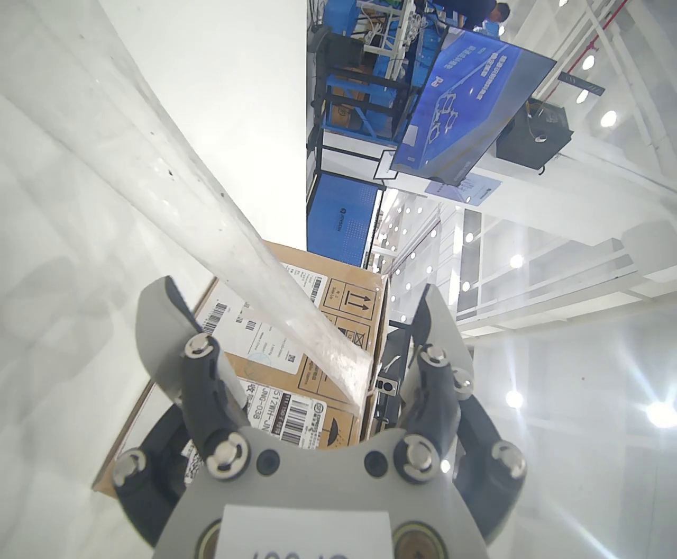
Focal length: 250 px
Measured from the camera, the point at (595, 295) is 11 feet away.
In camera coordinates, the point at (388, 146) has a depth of 10 feet.
